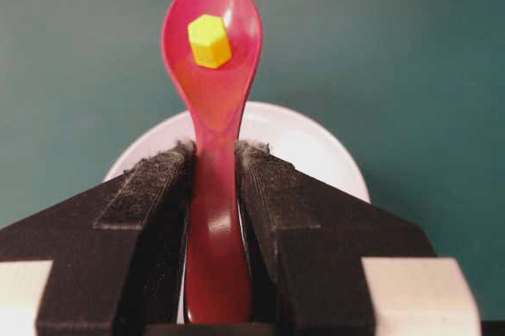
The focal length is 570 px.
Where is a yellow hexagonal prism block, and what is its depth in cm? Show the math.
Position in the image: (208, 38)
Edges: (191, 46), (226, 36)
Apparent size = √((226 − 191)² + (46 − 36)²) = 36 px
Physical size ≈ 1.1 cm
Distance = focal length × physical size ÷ apparent size = 570 × 1.1 ÷ 36 = 17.4 cm
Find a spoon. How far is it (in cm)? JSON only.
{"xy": [218, 290], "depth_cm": 11.9}
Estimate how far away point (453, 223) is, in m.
0.343
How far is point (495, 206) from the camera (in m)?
0.345
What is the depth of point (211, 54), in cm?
17.3
